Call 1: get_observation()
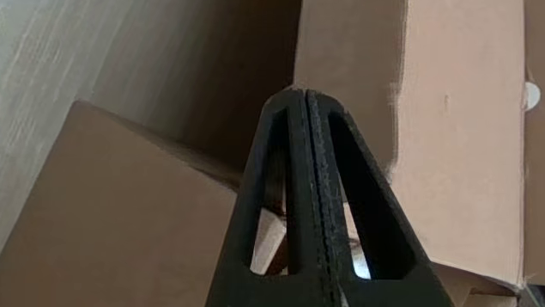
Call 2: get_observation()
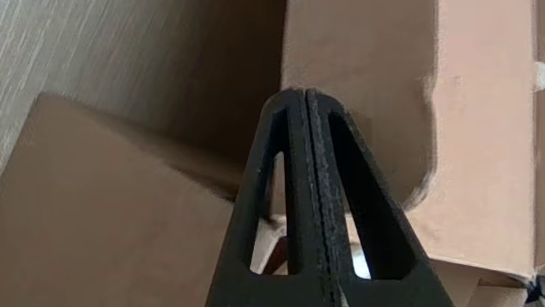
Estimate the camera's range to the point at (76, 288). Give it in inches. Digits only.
8.0
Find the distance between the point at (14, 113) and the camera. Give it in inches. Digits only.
9.7
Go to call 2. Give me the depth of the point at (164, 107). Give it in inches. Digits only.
12.2
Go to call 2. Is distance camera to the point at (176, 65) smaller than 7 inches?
No
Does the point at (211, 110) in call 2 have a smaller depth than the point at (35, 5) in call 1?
No
